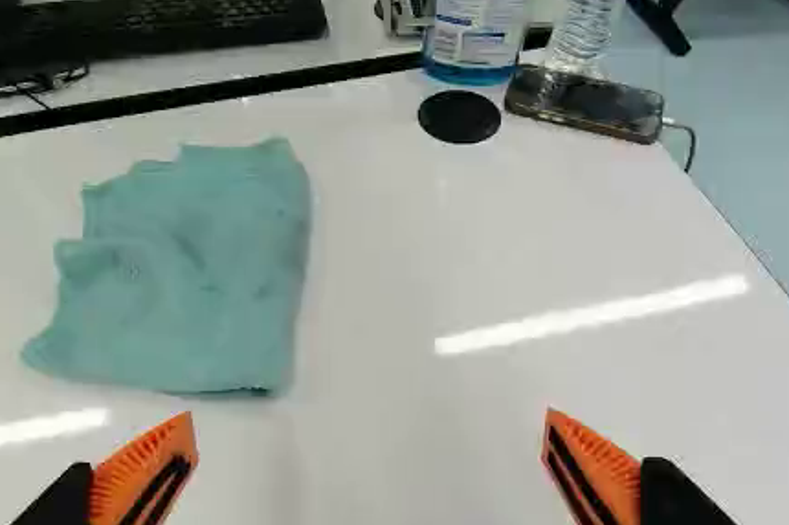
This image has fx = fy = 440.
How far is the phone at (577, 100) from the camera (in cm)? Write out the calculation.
Physical size ~ 16.2 cm
Endpoints: (510, 85), (662, 120)
Size in pixels = sqrt((662 - 510)**2 + (120 - 85)**2) = 156 px
Distance = focal length * physical size / size in pixels = 440 * 16.2 / 156 = 45.7 cm
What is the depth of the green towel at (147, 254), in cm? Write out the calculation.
Physical size ~ 19.5 cm
Endpoints: (59, 243), (302, 275)
Size in pixels = sqrt((302 - 59)**2 + (275 - 243)**2) = 245 px
Distance = focal length * physical size / size in pixels = 440 * 19.5 / 245 = 35.0 cm
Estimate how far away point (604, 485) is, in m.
0.13
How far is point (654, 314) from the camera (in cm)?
35.5
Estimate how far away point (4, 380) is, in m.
0.33
